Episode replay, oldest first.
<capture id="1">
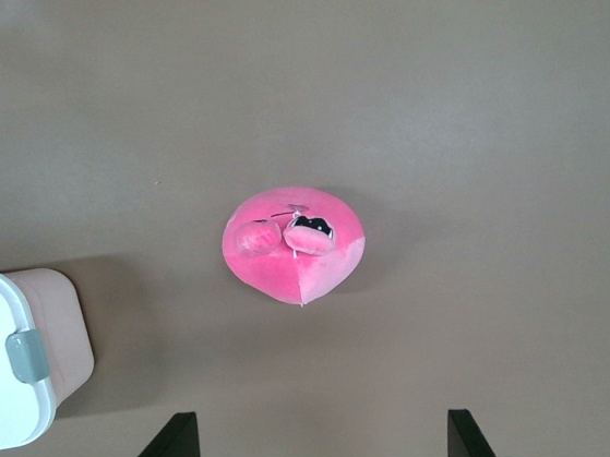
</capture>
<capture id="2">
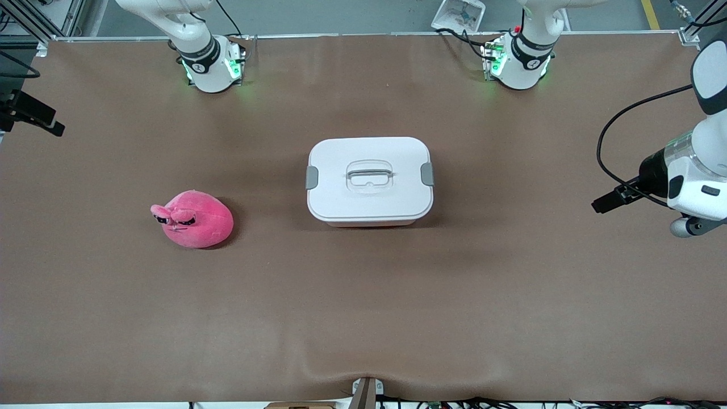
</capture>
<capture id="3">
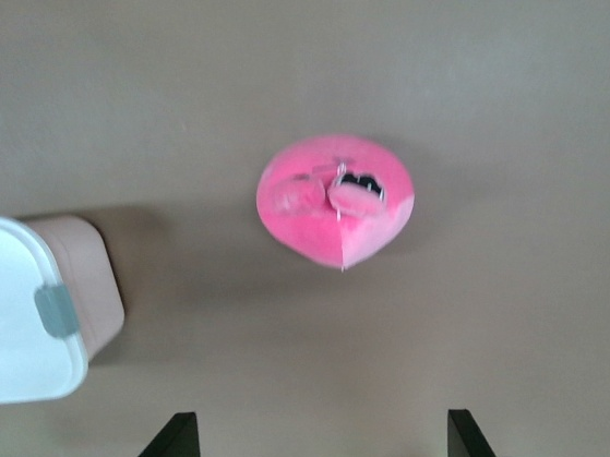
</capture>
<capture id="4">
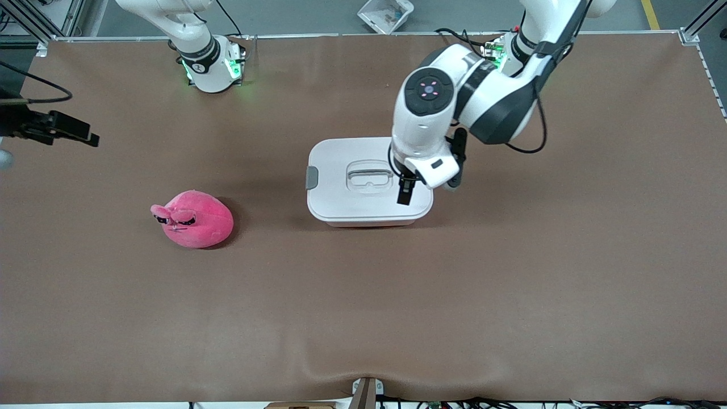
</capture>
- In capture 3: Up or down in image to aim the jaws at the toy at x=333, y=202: up
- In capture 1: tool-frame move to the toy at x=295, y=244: left by 1.9 inches, up by 1.8 inches, forward by 12.2 inches
